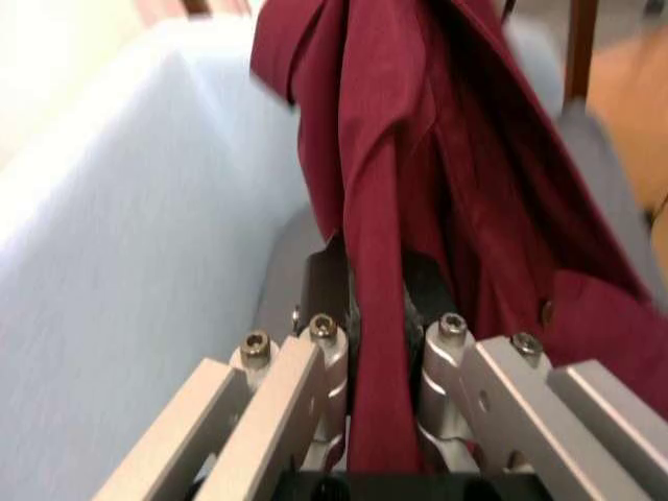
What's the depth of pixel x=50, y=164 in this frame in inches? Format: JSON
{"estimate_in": 16.4}
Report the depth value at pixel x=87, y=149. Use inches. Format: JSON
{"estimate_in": 17.5}
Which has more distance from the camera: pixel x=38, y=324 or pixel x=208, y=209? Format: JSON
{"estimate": "pixel x=208, y=209"}
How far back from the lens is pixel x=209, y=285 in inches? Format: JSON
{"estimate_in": 23.0}
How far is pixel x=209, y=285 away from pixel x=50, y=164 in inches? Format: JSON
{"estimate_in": 9.8}
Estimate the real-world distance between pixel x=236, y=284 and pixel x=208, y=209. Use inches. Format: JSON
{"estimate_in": 4.6}
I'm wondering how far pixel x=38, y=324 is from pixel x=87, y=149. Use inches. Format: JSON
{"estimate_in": 7.1}
